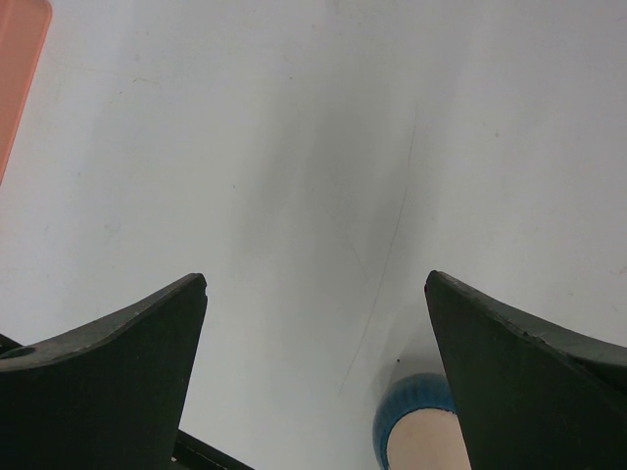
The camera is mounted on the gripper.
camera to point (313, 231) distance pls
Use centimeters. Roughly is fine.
34
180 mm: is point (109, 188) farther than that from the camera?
Yes
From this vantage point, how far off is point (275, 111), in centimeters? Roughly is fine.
36
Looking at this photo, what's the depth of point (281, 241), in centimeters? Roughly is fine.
35
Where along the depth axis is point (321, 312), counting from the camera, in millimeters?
335
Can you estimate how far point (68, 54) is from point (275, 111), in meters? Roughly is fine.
0.26
